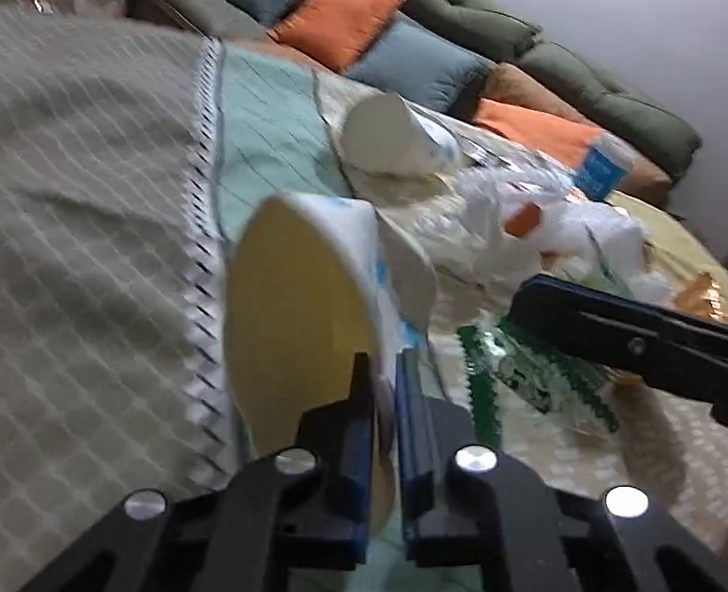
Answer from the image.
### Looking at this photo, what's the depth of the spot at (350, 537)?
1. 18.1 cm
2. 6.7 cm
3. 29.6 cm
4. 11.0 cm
2. 6.7 cm

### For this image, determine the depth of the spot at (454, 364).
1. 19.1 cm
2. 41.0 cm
1. 19.1 cm

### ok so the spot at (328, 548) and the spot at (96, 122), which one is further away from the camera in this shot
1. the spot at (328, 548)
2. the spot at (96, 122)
2. the spot at (96, 122)

